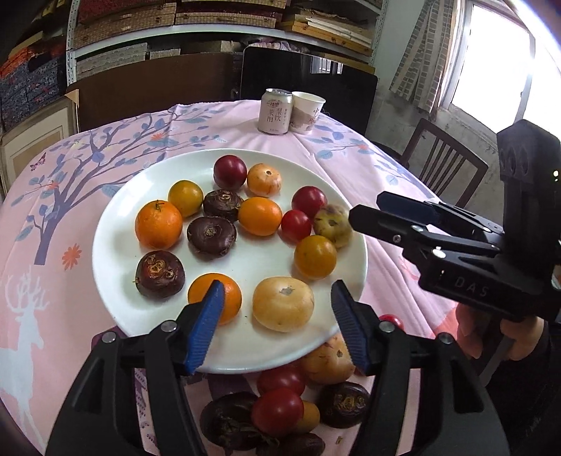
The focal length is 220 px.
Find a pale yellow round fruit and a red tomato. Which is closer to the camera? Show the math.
Pale yellow round fruit: pixel (283, 301), depth ≈ 13.5 cm
Red tomato: pixel (295, 225), depth ≈ 20.2 cm
Depths: 13.5 < 20.2
Closer to the camera: pale yellow round fruit
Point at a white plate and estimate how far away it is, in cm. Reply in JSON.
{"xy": [242, 346], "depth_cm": 13.7}
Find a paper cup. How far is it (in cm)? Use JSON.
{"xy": [306, 105], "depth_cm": 38.2}
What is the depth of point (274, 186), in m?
0.240
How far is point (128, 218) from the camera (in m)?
0.182
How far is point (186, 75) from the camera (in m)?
0.796
